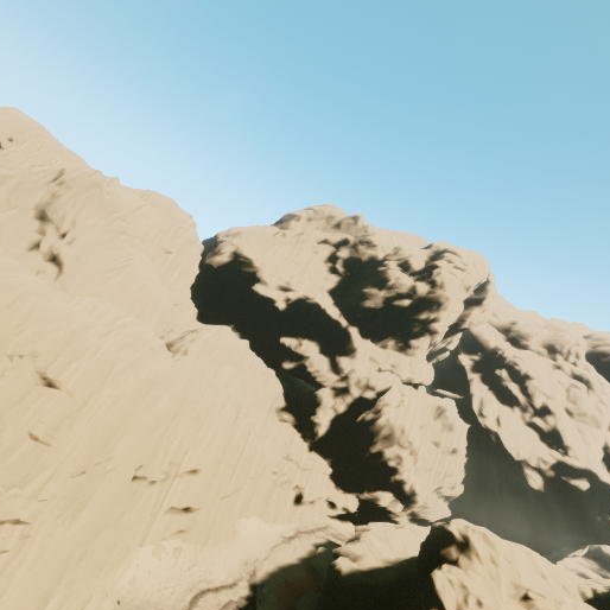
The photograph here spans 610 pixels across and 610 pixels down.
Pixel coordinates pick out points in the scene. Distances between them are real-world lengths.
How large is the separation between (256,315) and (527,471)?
40250 millimetres

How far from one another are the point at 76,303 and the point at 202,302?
2636cm

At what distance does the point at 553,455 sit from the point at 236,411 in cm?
4306

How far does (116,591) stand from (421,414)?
3425 cm

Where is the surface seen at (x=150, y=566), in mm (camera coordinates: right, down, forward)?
(-9440, 15976, 22402)

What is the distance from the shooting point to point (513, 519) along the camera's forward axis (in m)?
47.1

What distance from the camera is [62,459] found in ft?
60.1

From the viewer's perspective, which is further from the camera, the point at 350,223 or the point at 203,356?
the point at 350,223

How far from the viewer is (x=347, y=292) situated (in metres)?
53.6

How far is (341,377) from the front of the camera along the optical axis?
147 ft

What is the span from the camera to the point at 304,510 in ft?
126

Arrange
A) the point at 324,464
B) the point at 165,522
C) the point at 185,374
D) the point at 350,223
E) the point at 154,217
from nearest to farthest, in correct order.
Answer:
the point at 165,522, the point at 185,374, the point at 324,464, the point at 154,217, the point at 350,223

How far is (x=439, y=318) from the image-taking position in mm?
48961

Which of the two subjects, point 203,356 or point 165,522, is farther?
point 203,356

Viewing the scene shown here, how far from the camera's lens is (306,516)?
38.3 m

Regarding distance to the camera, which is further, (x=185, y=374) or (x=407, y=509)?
(x=407, y=509)

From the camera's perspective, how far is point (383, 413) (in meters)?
41.6

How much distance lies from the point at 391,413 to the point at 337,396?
627 cm

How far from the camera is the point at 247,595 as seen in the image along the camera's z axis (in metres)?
24.5

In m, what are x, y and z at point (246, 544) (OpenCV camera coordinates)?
(-4.69, 19.11, 29.42)

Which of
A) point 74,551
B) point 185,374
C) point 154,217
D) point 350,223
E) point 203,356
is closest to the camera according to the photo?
point 74,551

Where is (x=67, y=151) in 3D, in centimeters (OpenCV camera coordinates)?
(-2807, -1801, 4556)

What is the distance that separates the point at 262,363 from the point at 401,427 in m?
18.0
